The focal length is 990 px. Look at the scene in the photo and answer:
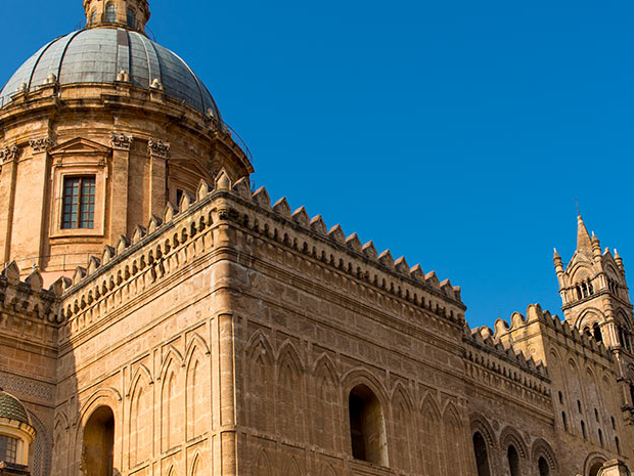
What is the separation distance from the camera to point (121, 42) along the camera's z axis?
33384 millimetres

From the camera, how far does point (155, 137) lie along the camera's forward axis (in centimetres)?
3082

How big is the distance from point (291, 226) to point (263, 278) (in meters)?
1.69

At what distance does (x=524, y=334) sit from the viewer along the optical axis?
33940 mm

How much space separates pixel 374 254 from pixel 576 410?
13366mm

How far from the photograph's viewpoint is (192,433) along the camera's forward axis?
19.3 m

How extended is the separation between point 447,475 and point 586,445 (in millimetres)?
12276

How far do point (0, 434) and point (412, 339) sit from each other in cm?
1014

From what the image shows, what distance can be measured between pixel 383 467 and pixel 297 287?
4.35 metres

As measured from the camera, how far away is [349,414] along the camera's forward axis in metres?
22.0

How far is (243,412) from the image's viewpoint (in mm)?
18975

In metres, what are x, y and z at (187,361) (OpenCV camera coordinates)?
(-2.63, 2.52, 20.19)

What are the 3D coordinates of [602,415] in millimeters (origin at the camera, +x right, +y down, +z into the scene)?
(10297, 6369, 35238)

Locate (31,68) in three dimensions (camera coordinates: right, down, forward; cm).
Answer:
(-929, -551, 3289)

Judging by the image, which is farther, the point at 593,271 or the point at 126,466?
the point at 593,271

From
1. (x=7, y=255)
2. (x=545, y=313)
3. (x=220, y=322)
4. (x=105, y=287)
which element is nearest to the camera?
(x=220, y=322)

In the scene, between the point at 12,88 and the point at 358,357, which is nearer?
the point at 358,357

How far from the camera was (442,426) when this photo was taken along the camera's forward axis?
23.6m

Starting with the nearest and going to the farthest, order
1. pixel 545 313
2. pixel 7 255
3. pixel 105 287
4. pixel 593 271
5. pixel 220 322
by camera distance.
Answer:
pixel 220 322, pixel 105 287, pixel 7 255, pixel 545 313, pixel 593 271

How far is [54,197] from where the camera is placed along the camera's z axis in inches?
1159

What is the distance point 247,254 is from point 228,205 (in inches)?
43.2

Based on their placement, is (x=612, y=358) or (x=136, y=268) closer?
(x=136, y=268)

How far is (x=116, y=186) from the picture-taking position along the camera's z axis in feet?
96.1
